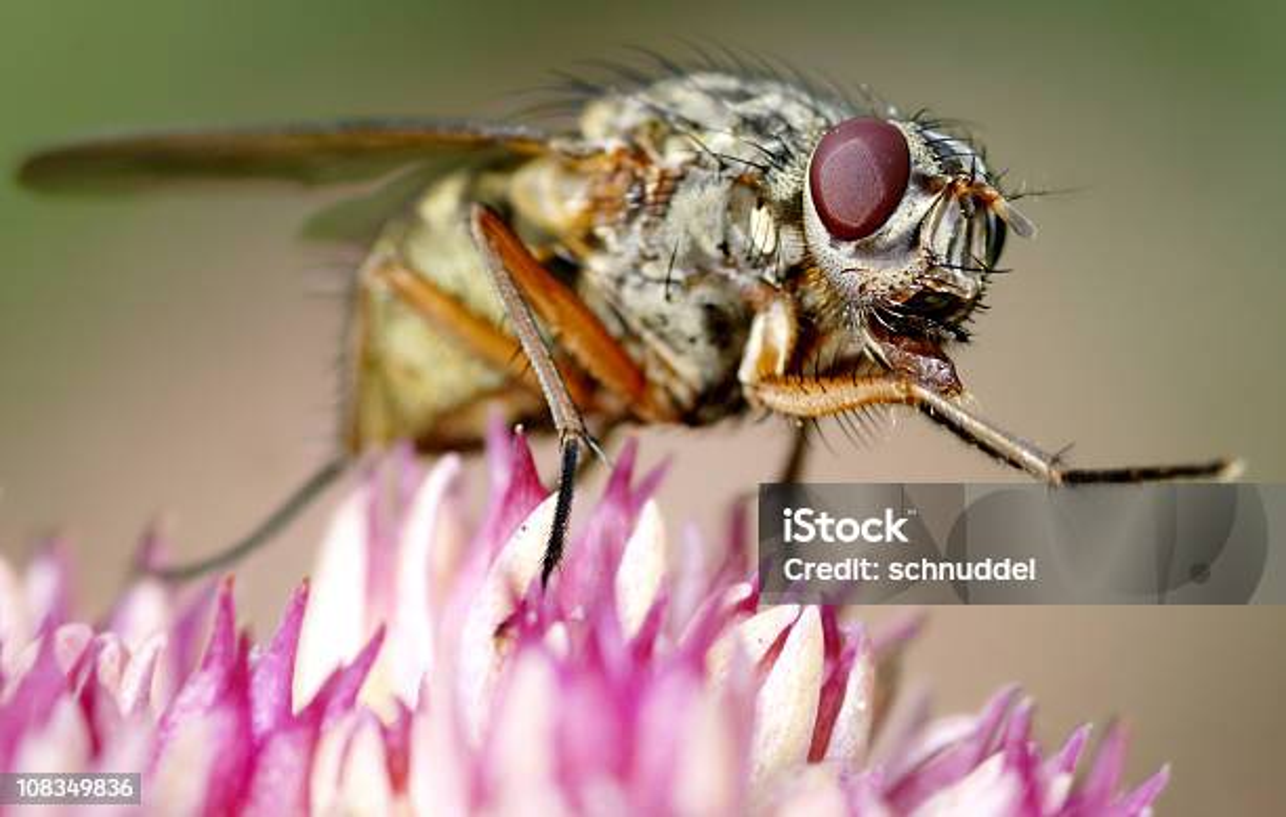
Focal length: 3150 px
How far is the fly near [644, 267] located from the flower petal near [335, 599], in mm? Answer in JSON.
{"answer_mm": 6}
